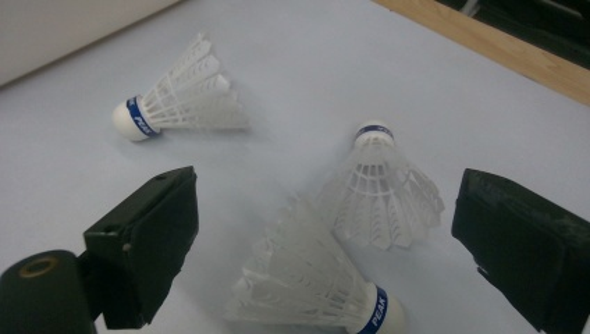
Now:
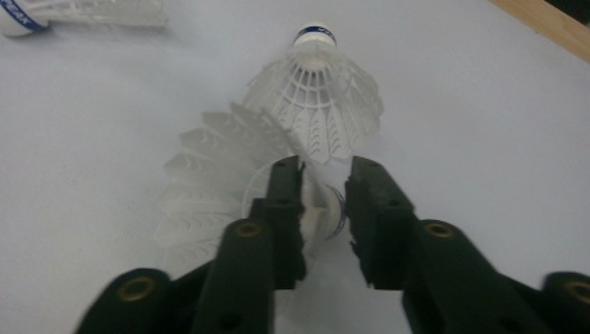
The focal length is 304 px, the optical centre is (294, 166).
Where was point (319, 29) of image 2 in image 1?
[378, 128]
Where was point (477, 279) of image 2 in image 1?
on the gripper
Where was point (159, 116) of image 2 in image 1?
[241, 204]
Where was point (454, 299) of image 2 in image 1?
on the gripper
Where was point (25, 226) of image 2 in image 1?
hidden
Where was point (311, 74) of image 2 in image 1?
[370, 166]
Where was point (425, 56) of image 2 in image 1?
[478, 141]
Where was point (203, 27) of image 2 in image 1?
[277, 124]
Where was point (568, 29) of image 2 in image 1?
out of view
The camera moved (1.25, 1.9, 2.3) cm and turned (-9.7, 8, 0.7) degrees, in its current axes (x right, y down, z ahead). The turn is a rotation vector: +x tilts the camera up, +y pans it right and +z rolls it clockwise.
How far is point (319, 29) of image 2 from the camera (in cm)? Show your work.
Match in image 1: (378, 128)
Lens distortion: small
Corrected for the turn = (378, 128) rotated by (9.7, -8, -0.7) degrees = (335, 75)
Disparity in y = 75 − 29 = 46 px
Pixels from centre = 75 − 166 = -91 px
Depth = (focal length × move down − pixels from centre × move ahead) ÷ disparity = (304 × 1.9 − (-91) × 2.3) ÷ 46 = (577.6 − (-209.3)) ÷ 46 = 786.9 ÷ 46 = 17.1 cm
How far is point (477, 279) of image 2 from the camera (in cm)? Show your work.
Match in image 1: it moves with the camera, so can't triangulate
Estimated depth ≈ 5.5 cm
